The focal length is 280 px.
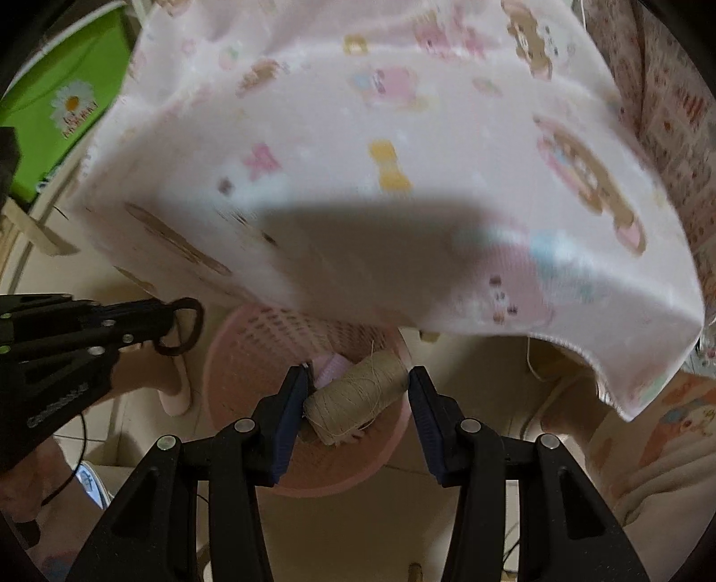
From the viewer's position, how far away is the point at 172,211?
118mm

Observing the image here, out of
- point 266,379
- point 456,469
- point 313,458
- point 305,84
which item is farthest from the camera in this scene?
point 266,379

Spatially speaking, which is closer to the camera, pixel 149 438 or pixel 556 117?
pixel 556 117

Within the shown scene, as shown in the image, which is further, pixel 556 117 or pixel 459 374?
pixel 459 374

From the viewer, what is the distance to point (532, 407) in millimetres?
414

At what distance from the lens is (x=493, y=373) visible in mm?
448

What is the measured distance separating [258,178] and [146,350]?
53.0 centimetres

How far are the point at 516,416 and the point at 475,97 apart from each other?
49.5 centimetres

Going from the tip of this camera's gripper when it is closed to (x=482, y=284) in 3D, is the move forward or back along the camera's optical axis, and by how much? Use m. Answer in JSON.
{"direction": "back", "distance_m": 0.026}

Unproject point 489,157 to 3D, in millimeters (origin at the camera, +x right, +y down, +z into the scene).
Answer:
(56, -61, 95)

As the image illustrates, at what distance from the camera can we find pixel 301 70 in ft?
0.525

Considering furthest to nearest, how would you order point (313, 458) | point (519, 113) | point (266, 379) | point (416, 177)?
point (266, 379)
point (313, 458)
point (519, 113)
point (416, 177)

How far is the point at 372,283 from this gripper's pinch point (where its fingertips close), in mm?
46

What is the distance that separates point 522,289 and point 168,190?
176 millimetres

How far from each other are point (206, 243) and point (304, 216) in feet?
0.278

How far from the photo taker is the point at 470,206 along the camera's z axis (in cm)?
8.4

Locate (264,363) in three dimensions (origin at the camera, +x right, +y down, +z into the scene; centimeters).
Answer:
(-14.1, 9.3, 39.2)

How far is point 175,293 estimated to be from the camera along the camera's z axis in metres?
0.342

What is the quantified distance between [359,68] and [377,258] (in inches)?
6.34

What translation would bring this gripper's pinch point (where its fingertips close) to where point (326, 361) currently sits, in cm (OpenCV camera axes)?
(-5.6, 6.9, 35.1)

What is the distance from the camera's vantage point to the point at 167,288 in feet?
1.089

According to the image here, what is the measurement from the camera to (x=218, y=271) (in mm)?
194

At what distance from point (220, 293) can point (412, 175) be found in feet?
0.841

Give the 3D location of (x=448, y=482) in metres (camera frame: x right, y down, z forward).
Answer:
(0.025, 0.050, 0.061)

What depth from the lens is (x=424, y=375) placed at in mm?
106

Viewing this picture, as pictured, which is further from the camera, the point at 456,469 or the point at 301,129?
the point at 301,129

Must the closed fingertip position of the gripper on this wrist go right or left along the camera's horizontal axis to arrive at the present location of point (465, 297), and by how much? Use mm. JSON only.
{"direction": "right", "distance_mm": 47}
